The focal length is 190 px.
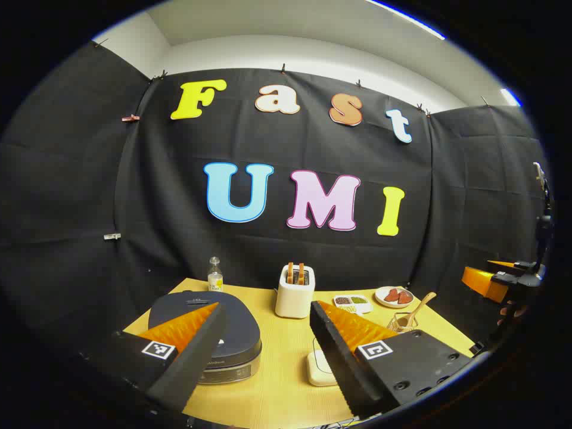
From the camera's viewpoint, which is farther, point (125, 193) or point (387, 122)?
point (387, 122)

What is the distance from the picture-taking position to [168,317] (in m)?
0.28

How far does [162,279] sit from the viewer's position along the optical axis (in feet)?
2.68

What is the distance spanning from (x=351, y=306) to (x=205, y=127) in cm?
118.2

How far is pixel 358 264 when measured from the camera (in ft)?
3.05

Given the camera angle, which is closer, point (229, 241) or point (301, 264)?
point (301, 264)

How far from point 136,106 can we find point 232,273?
125.6 centimetres

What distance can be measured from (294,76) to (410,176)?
0.97 m

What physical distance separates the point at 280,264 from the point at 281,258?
31 mm

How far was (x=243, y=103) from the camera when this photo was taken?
0.85 m

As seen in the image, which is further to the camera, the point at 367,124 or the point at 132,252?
the point at 367,124

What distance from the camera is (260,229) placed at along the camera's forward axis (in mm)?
882

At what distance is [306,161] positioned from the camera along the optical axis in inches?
35.51

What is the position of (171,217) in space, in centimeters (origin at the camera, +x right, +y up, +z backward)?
(-54.6, -1.2, -79.5)

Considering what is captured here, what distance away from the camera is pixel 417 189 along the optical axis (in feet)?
3.15

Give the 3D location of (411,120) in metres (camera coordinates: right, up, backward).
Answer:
(0.871, 0.722, -0.937)

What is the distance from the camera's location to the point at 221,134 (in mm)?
850

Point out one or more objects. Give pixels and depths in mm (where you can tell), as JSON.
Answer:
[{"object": "counter", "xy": [274, 388]}, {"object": "rice cooker", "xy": [238, 328], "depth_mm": 301}]
